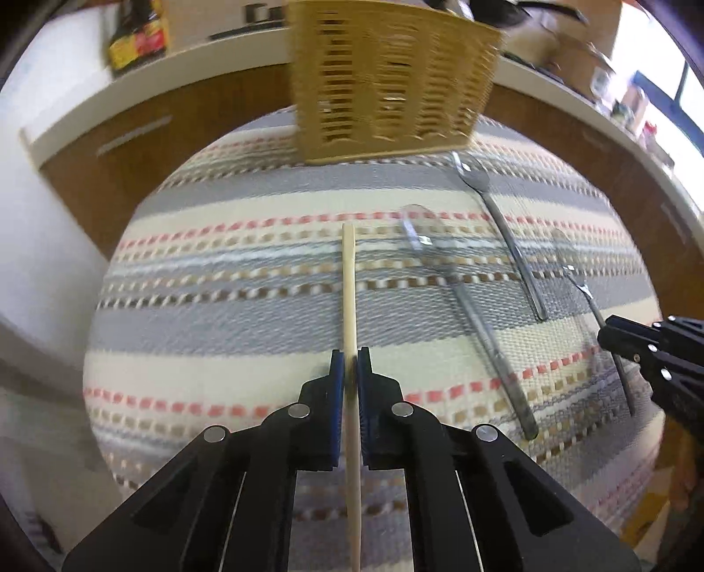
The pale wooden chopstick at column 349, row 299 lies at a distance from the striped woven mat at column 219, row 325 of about 8 cm.
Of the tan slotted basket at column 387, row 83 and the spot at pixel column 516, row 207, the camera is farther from the spot at pixel column 516, row 207.
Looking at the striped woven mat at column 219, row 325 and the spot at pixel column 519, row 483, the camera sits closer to the spot at pixel column 519, row 483.
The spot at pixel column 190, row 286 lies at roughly 16 cm from the camera.
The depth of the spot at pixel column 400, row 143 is 22 cm.
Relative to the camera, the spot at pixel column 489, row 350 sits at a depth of 14 cm.
